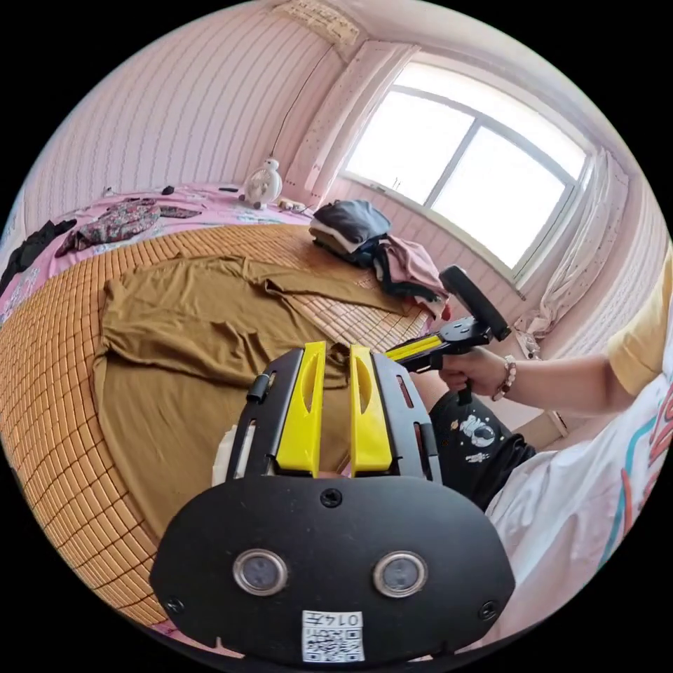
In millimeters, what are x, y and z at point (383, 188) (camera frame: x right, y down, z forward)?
(404, -1378, 1403)

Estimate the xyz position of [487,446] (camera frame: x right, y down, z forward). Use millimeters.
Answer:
(240, 165, 237)

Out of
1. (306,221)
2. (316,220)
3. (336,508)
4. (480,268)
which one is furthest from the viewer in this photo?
(480,268)

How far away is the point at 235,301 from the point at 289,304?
0.12 m

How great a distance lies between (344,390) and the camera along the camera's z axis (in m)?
0.34

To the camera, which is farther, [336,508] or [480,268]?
[480,268]

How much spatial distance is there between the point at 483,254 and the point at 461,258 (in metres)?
0.24

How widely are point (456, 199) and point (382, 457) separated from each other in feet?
6.46

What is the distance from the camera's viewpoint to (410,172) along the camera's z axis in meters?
1.27

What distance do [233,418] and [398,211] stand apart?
5.850 feet

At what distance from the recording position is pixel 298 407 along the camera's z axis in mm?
79

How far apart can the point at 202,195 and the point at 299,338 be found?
1193 mm

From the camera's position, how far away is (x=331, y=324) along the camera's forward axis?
1.503 ft

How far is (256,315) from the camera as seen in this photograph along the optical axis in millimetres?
382

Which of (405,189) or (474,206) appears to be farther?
(405,189)

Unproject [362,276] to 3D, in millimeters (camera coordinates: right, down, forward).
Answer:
(92, -260, 733)

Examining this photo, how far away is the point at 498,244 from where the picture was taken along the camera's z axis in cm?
121.2

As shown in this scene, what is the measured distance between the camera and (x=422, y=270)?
2.141 feet

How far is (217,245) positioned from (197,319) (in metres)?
0.34

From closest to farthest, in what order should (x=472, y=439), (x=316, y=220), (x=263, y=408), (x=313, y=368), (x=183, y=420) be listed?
(x=263, y=408) < (x=313, y=368) < (x=183, y=420) < (x=472, y=439) < (x=316, y=220)

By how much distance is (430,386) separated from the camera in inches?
15.45

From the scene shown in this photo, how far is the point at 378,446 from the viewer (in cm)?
6.6

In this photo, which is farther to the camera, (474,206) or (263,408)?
(474,206)
